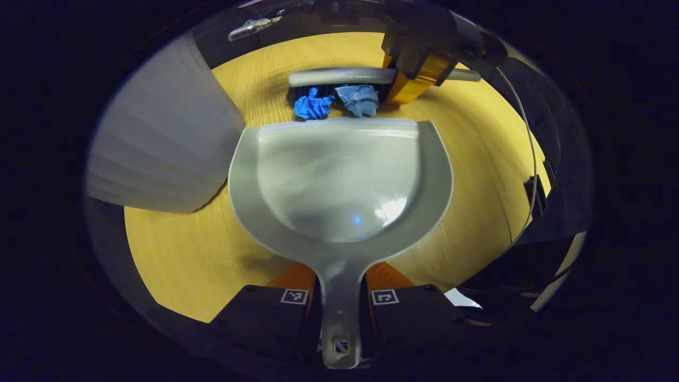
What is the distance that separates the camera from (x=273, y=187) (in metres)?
0.148

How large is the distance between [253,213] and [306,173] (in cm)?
6.2

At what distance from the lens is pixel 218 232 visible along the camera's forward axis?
0.487 ft

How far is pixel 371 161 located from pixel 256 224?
118mm

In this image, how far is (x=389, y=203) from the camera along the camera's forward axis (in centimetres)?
14.4

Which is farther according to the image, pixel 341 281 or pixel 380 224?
pixel 380 224

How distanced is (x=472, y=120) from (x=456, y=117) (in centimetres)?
3.5

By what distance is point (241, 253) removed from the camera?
14.4 centimetres

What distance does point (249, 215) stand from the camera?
12.2 cm

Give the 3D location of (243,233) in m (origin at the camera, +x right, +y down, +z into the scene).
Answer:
(-0.099, 0.048, 0.147)

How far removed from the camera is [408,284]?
0.082m

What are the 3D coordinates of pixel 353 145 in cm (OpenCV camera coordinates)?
(1.3, -5.1, 15.2)

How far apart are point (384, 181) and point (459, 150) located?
116 millimetres

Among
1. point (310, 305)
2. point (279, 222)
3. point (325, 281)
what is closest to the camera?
point (310, 305)

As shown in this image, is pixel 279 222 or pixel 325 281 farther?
pixel 279 222

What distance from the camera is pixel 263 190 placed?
0.147m

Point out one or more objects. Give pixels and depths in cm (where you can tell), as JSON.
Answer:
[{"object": "dustpan", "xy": [339, 180], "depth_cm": 14.9}, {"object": "table", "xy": [477, 159]}]

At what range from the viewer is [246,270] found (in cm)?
14.1
